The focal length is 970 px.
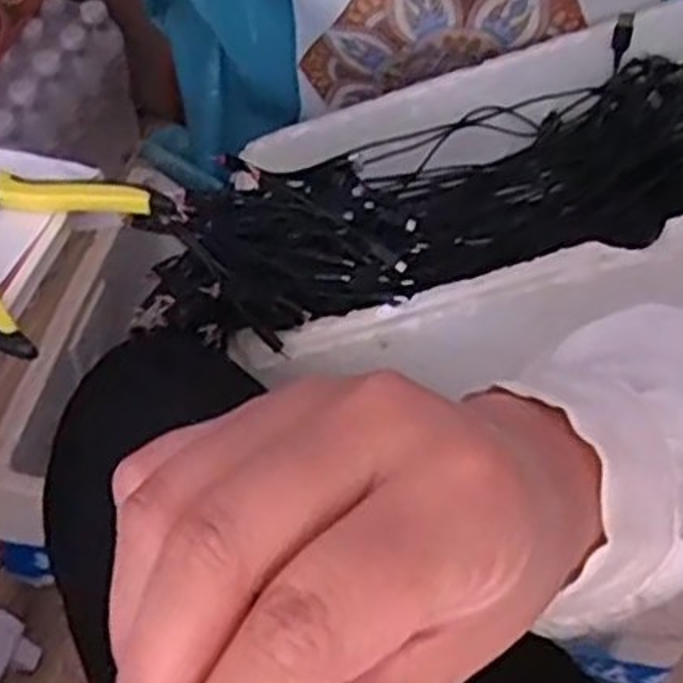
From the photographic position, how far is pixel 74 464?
1.849 ft

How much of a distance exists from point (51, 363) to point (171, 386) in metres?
0.391

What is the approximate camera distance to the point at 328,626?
0.169 meters

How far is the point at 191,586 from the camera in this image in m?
0.176

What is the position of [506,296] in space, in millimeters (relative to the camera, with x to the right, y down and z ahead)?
(109, -31, 645)

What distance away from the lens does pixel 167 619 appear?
0.581 feet

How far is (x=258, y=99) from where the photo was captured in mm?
909

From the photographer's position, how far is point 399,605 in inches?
6.85

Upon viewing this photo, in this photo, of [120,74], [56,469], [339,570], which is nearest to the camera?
[339,570]

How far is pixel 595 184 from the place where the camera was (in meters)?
0.740

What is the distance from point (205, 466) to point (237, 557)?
2.6 centimetres

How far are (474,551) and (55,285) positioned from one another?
0.838 metres

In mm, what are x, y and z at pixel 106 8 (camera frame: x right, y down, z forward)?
(-289, -409, 1143)

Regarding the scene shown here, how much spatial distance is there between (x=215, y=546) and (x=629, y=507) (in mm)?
138

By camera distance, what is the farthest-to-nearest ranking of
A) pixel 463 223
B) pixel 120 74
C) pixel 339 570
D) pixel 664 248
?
pixel 120 74 > pixel 463 223 > pixel 664 248 > pixel 339 570

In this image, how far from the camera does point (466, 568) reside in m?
0.184

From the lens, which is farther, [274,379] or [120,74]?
[120,74]

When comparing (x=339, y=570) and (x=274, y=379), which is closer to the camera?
(x=339, y=570)

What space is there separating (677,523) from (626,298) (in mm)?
363

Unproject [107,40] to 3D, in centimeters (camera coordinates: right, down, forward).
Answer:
(-29.0, -37.2, 115.6)

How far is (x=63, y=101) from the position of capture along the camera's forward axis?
3.522ft

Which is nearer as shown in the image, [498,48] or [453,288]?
[453,288]

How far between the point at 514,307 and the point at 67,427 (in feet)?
0.965
